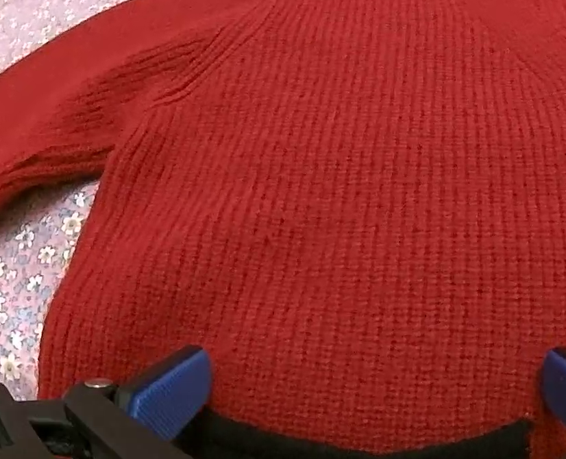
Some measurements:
distance camera point (379,29)
(Unit: m) 0.229 m.
depth from camera for the red knit cardigan near (378,172)
(Unit: m)
(Use not visible if it's out of view.) 0.183 m.
